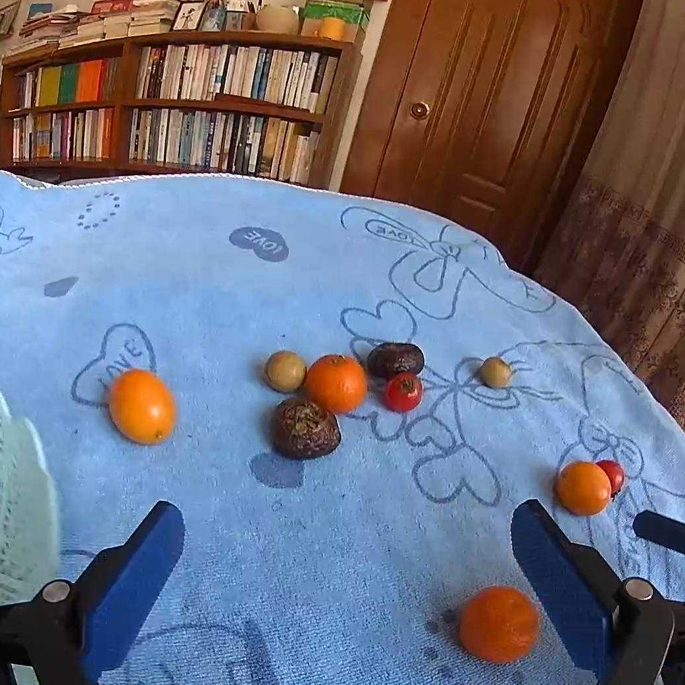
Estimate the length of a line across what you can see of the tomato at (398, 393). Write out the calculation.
Real size ≈ 2.7 cm
Edges: (382, 393), (422, 393)
Apparent size = 422 − 382 = 40 px
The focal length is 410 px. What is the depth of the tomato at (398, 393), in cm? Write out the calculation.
Depth = focal length × real size ÷ apparent size = 410 × 2.7 ÷ 40 = 27.7 cm
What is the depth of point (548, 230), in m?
1.343
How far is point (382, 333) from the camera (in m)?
0.340
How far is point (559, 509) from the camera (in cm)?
24.6
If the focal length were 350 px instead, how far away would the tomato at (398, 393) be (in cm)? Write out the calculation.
Depth = focal length × real size ÷ apparent size = 350 × 2.7 ÷ 40 = 23.6 cm
